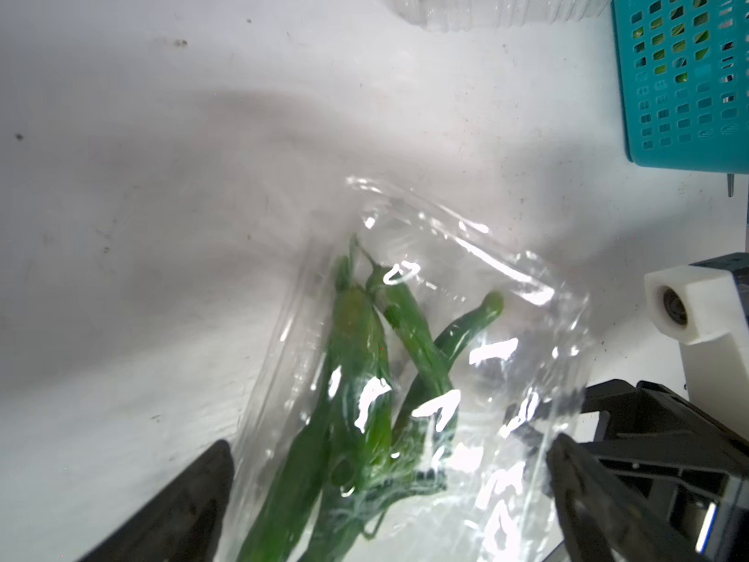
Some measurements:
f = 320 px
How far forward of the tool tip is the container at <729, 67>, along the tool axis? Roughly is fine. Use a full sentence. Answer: The container at <729, 67> lies ahead of the gripper tips, along the gripper axis, by 188 mm.
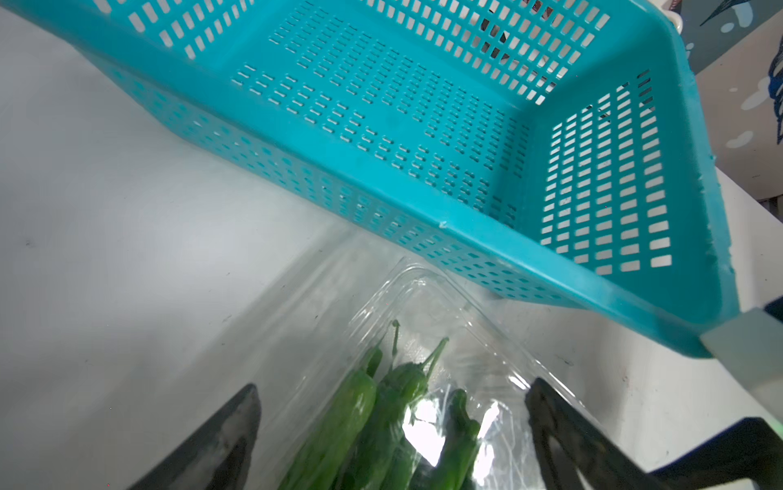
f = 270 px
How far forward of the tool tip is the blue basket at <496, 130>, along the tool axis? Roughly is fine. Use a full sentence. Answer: The blue basket lies ahead of the gripper tips, along the gripper axis, by 220 mm.
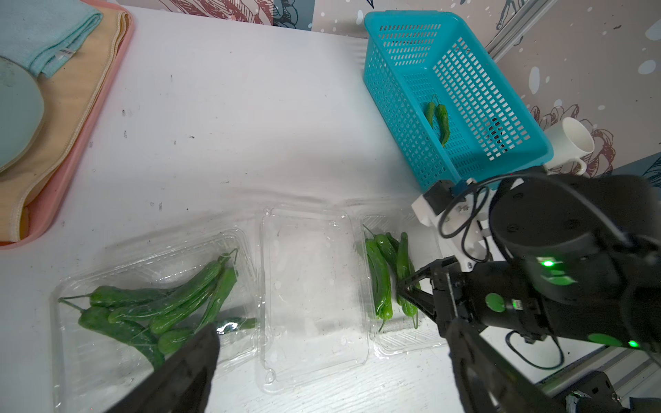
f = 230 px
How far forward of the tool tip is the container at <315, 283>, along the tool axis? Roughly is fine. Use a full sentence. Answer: The container at <315, 283> lies ahead of the gripper tips, along the gripper axis, by 183 mm.
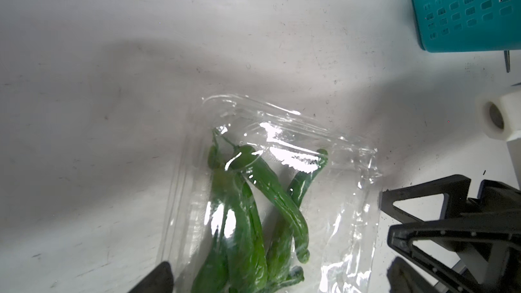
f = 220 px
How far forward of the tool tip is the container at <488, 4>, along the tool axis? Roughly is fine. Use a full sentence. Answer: The container at <488, 4> lies ahead of the gripper tips, along the gripper axis, by 176 mm.
